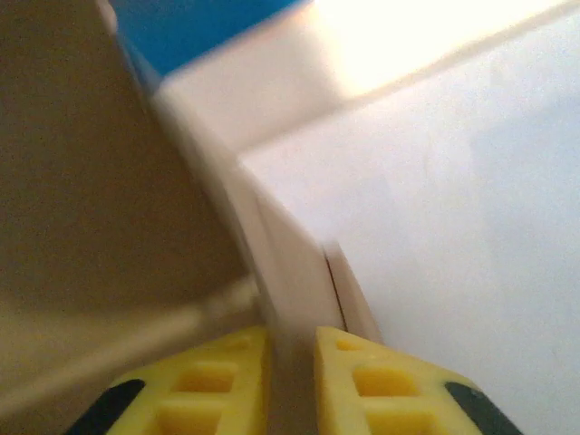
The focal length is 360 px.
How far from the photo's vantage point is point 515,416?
146 millimetres

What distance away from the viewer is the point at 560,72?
304mm

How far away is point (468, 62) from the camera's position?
0.393m

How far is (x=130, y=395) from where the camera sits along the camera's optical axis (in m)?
0.060

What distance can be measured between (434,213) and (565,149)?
9.5cm

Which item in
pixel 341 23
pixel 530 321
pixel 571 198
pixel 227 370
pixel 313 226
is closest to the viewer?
pixel 227 370

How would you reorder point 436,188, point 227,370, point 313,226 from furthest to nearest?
point 313,226
point 436,188
point 227,370

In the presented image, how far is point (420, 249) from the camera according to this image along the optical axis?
0.233 metres

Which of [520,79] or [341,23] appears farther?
[341,23]

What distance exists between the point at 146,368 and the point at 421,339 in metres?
0.158

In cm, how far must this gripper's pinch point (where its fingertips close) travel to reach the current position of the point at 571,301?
15.3

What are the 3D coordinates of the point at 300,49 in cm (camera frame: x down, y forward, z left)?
(-20.1, 42.3, -1.5)

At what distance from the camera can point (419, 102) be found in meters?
0.377

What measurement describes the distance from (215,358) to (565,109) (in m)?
0.318

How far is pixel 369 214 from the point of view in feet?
0.924

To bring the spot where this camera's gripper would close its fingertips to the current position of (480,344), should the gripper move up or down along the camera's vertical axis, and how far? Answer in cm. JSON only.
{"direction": "down", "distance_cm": 2.9}

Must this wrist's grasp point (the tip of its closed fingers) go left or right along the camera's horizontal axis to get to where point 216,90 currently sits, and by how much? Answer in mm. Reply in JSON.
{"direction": "left", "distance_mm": 93}

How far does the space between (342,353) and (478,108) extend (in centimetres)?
32.0

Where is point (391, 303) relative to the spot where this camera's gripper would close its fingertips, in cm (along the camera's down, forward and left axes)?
(1.8, 11.9, -6.1)

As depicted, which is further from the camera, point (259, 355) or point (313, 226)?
point (313, 226)

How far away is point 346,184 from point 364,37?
0.206 m

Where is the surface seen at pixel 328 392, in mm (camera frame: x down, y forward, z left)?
(32, 64, -7)

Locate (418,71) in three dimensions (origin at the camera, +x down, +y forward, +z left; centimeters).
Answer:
(-18.1, 43.9, -16.1)

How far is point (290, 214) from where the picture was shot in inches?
13.08

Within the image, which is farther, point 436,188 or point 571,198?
point 436,188

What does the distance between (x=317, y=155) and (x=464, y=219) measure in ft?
0.633

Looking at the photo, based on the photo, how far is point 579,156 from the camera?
0.229 meters
